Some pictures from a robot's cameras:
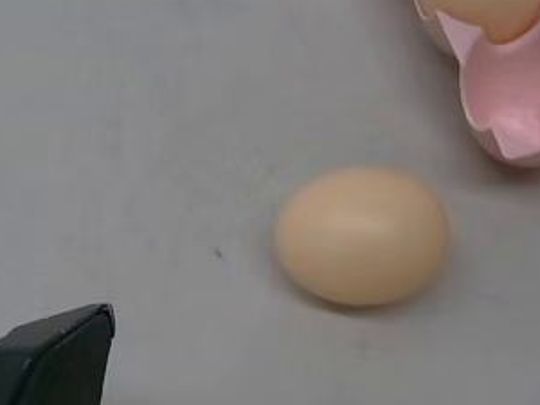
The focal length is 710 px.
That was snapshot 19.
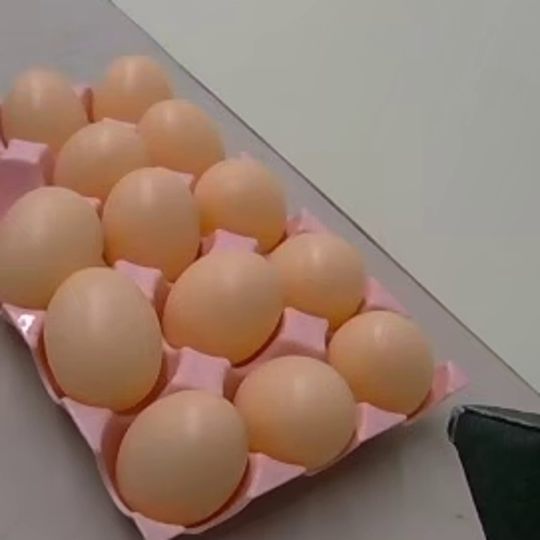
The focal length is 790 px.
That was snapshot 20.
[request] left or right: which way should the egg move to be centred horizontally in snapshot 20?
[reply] Right
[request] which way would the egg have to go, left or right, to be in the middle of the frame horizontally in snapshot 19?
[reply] Left
